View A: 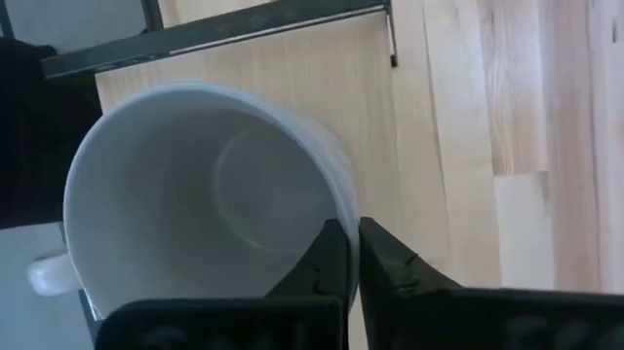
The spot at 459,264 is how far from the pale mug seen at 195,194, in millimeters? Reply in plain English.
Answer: The 3D distance between the pale mug seen at 195,194 and the spot at 459,264 comes to 268 mm.
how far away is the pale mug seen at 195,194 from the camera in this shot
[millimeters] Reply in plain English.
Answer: The pale mug seen at 195,194 sits 167 mm from the camera.
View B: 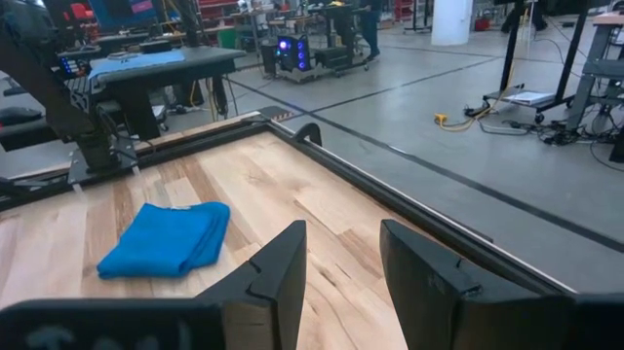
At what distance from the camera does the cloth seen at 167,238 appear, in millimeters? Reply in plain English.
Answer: From the lens, the cloth seen at 167,238 is about 436 mm away.
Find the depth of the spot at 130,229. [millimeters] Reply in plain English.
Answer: Seen from the camera, the spot at 130,229 lies at a depth of 459 mm.
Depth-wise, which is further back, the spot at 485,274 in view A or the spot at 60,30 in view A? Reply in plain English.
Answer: Of the spot at 485,274 in view A and the spot at 60,30 in view A, the one with the larger depth is the spot at 60,30 in view A.
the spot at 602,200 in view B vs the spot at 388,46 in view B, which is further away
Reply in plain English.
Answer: Checking the spot at 602,200 in view B against the spot at 388,46 in view B, the farther from the camera turns out to be the spot at 388,46 in view B.
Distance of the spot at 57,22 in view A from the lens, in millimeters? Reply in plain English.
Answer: The spot at 57,22 in view A appears at a camera distance of 1382 mm.
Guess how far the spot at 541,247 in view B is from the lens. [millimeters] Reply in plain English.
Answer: Along the camera's viewing axis, the spot at 541,247 in view B is 1592 mm out.
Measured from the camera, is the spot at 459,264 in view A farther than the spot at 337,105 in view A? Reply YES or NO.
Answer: YES.
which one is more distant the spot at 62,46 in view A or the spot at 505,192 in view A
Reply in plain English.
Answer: Seen from the camera, of the spot at 62,46 in view A and the spot at 505,192 in view A the further one is the spot at 62,46 in view A.
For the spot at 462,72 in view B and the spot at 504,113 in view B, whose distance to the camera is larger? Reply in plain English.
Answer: Of the spot at 462,72 in view B and the spot at 504,113 in view B, the more remote from the camera is the spot at 462,72 in view B.
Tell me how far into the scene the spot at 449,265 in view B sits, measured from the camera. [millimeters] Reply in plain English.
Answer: The camera sees the spot at 449,265 in view B at a depth of 71 mm.
